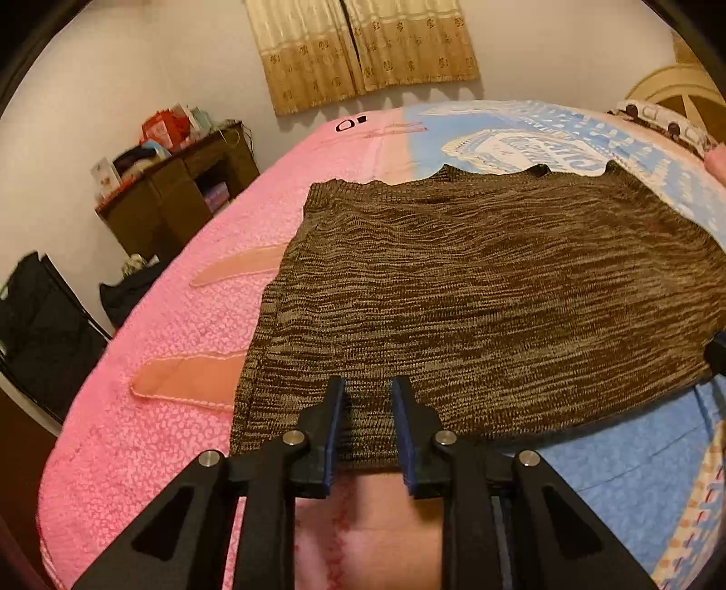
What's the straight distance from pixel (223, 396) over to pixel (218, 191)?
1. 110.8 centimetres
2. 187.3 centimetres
2.
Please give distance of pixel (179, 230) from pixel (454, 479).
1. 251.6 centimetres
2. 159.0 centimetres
2.
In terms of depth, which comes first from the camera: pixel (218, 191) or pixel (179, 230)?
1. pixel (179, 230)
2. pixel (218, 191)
1.
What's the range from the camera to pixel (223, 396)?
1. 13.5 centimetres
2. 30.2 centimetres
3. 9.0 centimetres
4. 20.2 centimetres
1.
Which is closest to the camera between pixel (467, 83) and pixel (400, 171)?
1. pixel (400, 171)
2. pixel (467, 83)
1.
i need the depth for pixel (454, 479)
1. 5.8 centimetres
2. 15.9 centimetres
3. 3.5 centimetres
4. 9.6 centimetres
1.
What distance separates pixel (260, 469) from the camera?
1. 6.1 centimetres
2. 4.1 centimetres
1.
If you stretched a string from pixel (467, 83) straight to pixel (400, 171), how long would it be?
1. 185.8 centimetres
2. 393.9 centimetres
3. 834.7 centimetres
1.
